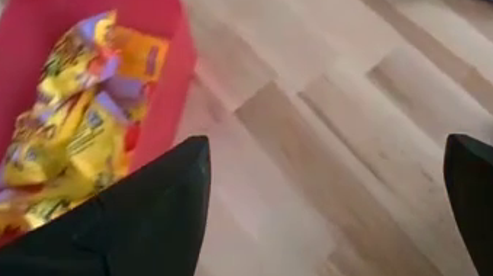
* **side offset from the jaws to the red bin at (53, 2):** 7.2 in left
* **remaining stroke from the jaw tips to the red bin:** 9.6 in
